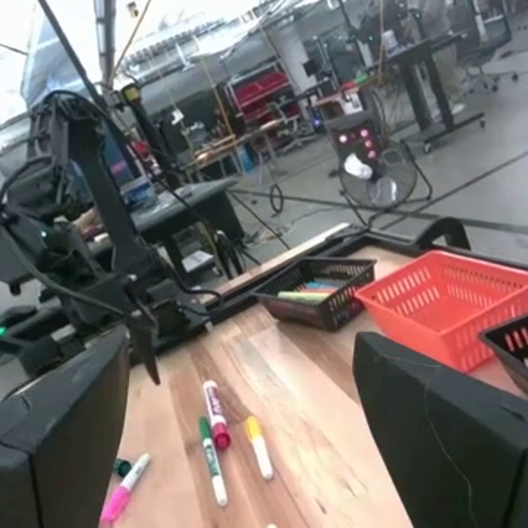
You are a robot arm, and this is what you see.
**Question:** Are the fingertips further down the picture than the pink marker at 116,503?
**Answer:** no

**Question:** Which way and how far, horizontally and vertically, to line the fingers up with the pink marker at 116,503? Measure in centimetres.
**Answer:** left by 8.9, then down by 33.1

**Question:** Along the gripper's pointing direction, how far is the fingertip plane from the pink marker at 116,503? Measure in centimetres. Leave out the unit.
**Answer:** 26.1

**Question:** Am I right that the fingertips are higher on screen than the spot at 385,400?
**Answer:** yes

